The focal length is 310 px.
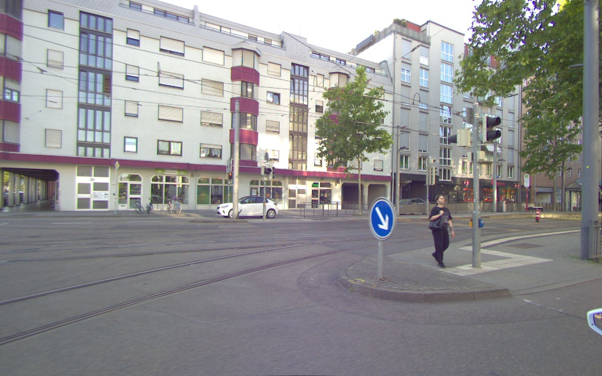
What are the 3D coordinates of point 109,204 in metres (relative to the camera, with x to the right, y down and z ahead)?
(-15.08, 1.05, 24.05)

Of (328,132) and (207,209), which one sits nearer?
(328,132)

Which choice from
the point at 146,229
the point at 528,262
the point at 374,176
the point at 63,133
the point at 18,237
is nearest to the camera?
the point at 528,262

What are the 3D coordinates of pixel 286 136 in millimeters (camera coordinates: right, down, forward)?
(-1735, -5208, 31253)

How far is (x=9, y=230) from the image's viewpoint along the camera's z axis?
33.8 ft

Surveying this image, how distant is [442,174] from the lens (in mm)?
45991

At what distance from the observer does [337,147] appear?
18954mm

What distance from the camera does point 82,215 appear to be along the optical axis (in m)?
16.9

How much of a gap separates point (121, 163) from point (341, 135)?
57.1ft

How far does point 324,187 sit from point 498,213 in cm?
1782

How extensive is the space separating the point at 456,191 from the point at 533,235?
119 ft

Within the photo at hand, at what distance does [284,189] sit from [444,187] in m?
24.6

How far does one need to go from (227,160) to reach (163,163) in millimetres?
5159

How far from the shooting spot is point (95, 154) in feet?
74.7

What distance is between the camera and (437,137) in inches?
1658

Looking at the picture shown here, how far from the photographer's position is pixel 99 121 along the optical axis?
26.1m

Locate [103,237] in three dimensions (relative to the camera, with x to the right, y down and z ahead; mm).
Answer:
(-5902, 1352, 9134)

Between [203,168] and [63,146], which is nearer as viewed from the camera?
[63,146]

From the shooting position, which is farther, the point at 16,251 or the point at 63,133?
the point at 63,133

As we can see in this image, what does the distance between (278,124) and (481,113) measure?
25508 millimetres

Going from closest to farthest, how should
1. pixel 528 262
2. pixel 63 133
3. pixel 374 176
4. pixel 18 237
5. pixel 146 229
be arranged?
pixel 528 262
pixel 18 237
pixel 146 229
pixel 63 133
pixel 374 176

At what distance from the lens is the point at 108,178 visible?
78.7 ft

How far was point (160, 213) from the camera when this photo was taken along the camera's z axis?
803 inches
